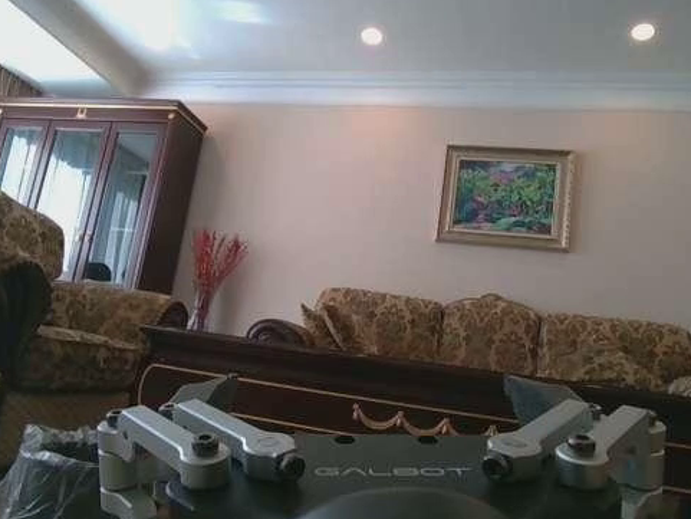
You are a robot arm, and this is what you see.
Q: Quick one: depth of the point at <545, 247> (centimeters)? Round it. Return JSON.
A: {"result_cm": 341}
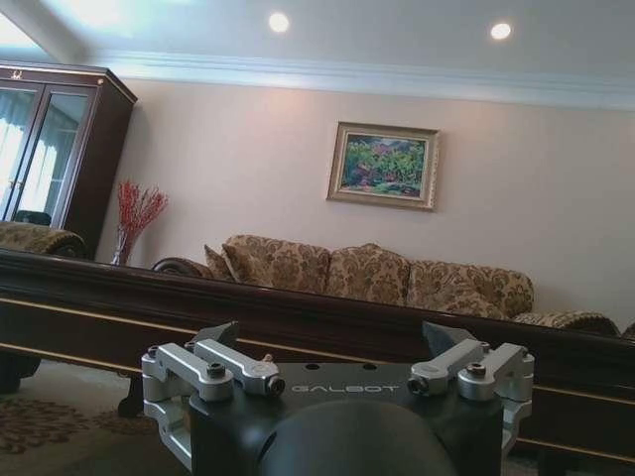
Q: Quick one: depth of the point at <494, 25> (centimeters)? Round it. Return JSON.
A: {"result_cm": 255}
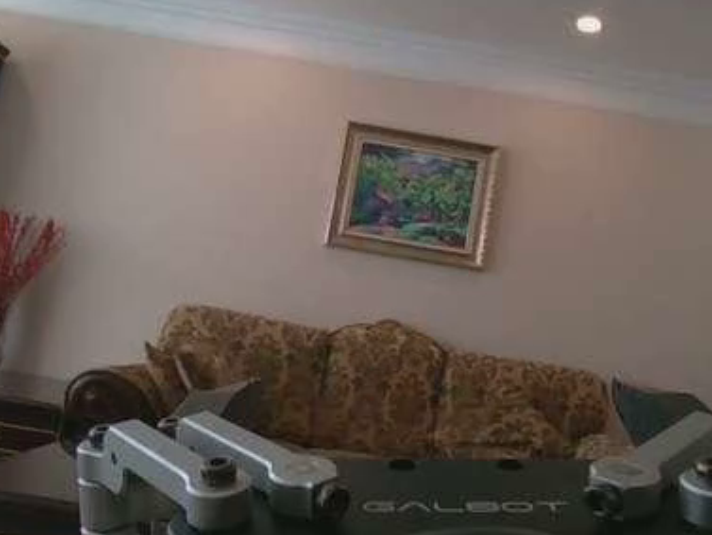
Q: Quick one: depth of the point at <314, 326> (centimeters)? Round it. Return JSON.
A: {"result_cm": 368}
